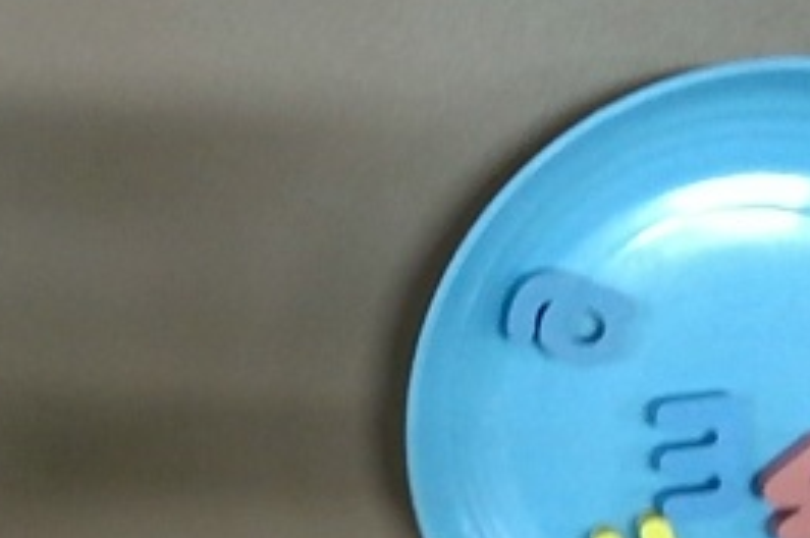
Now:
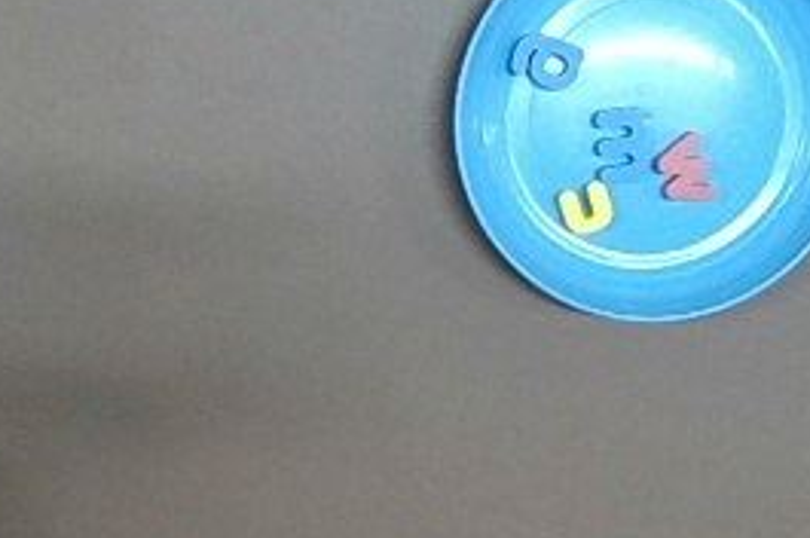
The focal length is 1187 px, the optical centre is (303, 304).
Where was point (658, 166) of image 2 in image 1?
[762, 490]
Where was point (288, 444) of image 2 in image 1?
out of view
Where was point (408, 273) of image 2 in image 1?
out of view
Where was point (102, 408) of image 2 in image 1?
out of view
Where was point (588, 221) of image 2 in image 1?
out of view
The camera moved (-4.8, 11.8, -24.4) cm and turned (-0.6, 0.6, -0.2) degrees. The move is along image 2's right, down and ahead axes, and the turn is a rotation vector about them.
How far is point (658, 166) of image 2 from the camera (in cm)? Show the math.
In image 1: (762, 490)
Lens distortion: small
With the camera's turn undone = (762, 490) rotated by (0.6, -0.6, 0.2) degrees = (746, 478)
Shift in y = 478 - 166 = 312 px
Pixels from centre = 478 - 304 = 174 px
Depth = (focal length × move down - pixels from centre × move ahead) / shift = (1187 × 11.8 - 174 × (-24.4)) / 312 = (14006.6 - (-4245.6)) / 312 = 18252.2 / 312 = 58.5 cm
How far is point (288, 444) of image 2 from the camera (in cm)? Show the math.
In image 1: out of view, so can't triangulate
Depth by eye ≈ 62.3 cm
